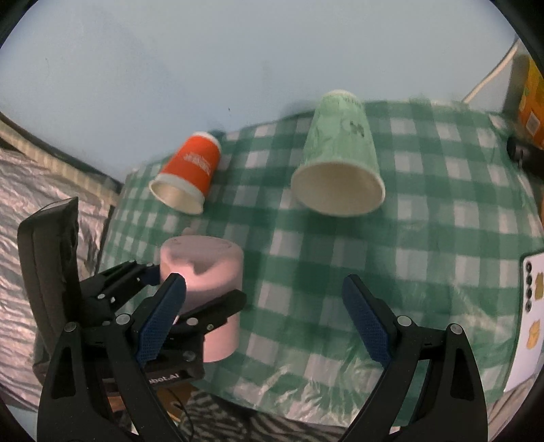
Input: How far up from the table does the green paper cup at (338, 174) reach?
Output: 8.3cm.
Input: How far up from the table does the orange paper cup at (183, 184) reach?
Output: 7.9cm.
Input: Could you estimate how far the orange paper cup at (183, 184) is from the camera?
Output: 25.0cm.
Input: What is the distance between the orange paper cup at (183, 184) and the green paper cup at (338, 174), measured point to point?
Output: 18.7cm.
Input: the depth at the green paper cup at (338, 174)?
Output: 21.7cm.
